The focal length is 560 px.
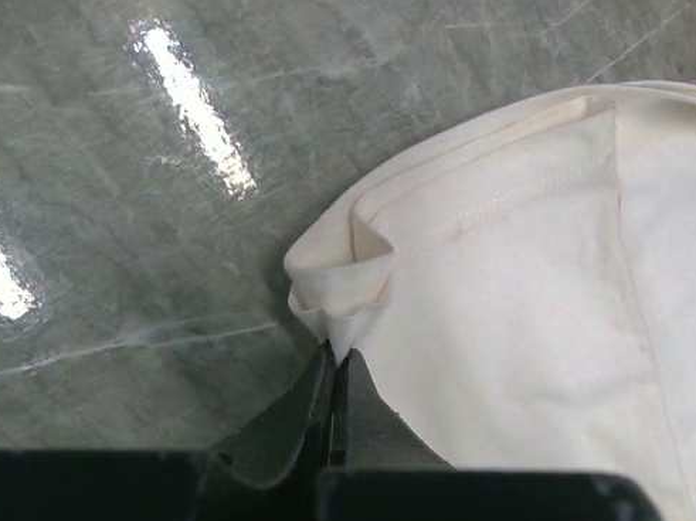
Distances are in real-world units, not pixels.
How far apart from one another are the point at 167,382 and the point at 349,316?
5.5 cm

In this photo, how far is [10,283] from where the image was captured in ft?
0.466

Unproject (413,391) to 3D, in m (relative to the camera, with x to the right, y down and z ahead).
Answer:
(0.021, 0.043, 0.177)

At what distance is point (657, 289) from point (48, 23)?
217mm

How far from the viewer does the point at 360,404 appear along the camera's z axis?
0.331 ft

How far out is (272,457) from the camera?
7.5 cm

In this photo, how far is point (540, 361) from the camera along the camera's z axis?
190mm

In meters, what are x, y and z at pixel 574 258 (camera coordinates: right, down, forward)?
(0.079, -0.001, 0.191)

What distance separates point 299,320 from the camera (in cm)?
16.6

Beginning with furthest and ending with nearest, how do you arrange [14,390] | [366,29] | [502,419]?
[502,419] > [366,29] > [14,390]

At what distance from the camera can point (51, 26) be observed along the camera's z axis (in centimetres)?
14.0

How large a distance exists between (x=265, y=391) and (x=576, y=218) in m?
0.118

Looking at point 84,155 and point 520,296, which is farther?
point 520,296

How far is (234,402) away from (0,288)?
69 millimetres

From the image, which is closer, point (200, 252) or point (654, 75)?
point (200, 252)

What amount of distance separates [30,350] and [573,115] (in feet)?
0.579

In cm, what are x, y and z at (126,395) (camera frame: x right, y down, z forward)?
(-6.2, 3.8, 15.4)

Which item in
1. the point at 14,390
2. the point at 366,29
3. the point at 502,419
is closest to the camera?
the point at 14,390

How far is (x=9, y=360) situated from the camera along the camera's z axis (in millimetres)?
143

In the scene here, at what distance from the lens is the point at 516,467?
0.630 ft

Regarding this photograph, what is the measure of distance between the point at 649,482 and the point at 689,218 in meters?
0.110

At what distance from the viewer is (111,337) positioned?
151 mm

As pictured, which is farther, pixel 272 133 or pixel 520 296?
pixel 520 296
